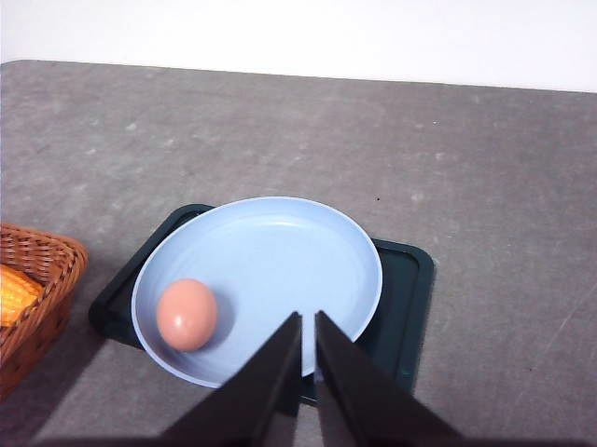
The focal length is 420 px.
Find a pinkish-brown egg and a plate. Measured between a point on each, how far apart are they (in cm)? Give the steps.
Pinkish-brown egg: at (187, 309), depth ≈ 30.3 cm
Plate: at (274, 256), depth ≈ 38.4 cm
Offset in the image plane ≈ 6.4 cm
Depth offset = 38.4 - 30.3 = 8.1 cm
Total distance = √(offset in the image plane² + depth offset²) = √(6.4² + 8.1²) = 10.3 cm
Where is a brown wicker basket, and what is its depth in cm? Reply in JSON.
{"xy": [54, 260], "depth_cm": 34.2}
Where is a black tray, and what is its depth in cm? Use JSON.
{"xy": [393, 337], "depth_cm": 32.1}
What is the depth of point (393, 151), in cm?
51.5
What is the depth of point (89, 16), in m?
0.740
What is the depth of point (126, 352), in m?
0.332
